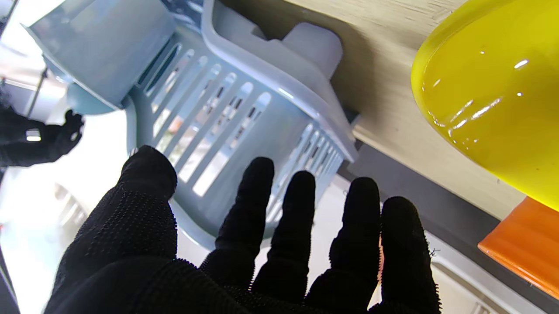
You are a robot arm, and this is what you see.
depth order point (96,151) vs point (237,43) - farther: point (96,151)
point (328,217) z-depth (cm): 58.2
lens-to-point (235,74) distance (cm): 20.8
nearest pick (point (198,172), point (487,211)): point (198,172)
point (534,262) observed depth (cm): 16.0
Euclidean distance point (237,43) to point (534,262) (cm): 27.4
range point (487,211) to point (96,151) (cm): 116.7
